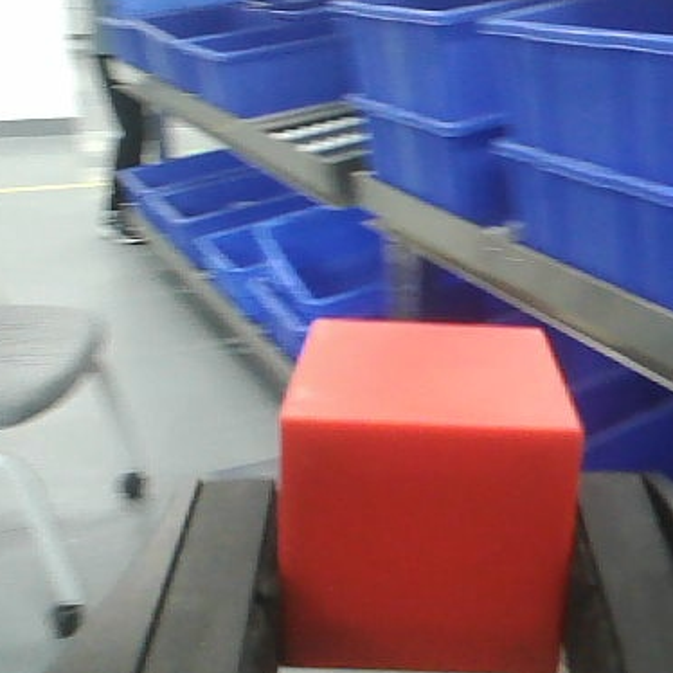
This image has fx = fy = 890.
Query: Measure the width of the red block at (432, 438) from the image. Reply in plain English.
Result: The red block at (432, 438) has a width of 33 mm.
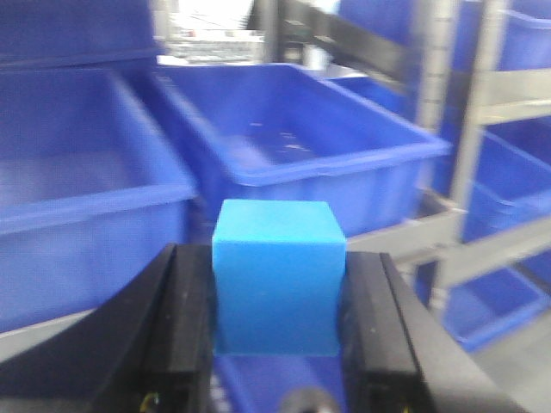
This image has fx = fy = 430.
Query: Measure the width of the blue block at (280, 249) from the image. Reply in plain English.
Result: The blue block at (280, 249) has a width of 32 mm.
